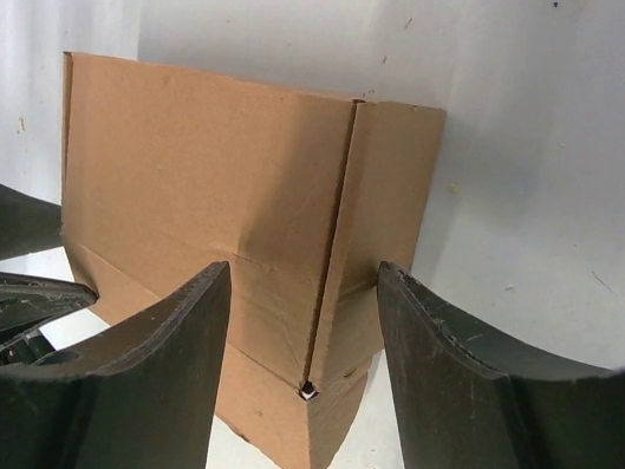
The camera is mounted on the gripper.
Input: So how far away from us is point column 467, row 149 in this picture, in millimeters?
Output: 158 millimeters
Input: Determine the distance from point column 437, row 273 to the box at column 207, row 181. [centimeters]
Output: 9.1 centimeters
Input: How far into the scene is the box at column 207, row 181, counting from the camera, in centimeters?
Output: 16.8 centimeters
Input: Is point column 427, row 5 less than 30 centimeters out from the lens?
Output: yes
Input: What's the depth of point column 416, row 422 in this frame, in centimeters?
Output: 9.7 centimeters
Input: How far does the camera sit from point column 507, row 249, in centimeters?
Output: 15.5 centimeters
